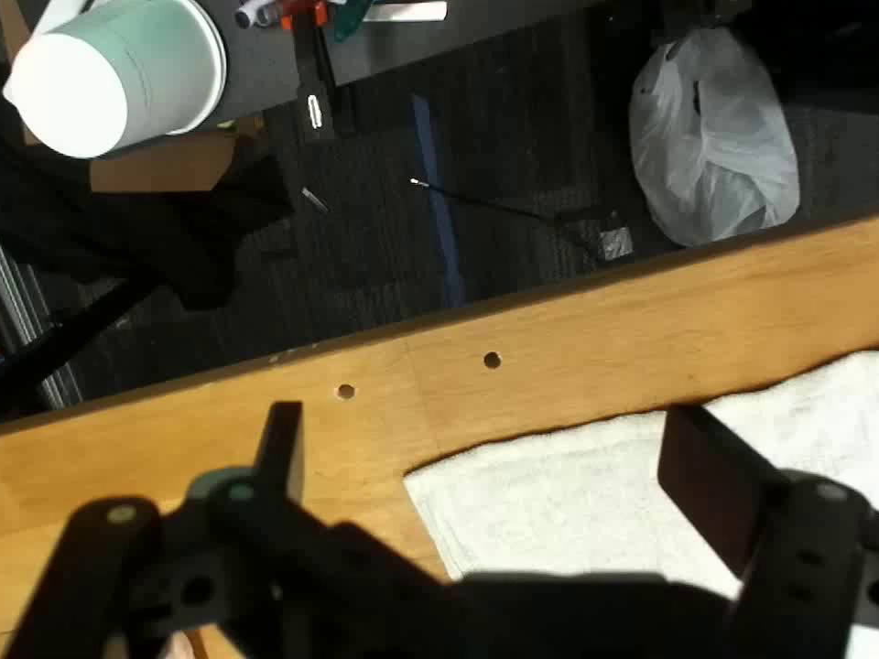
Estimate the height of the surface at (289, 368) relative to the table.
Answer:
0.000 m
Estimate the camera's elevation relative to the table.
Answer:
0.326 m
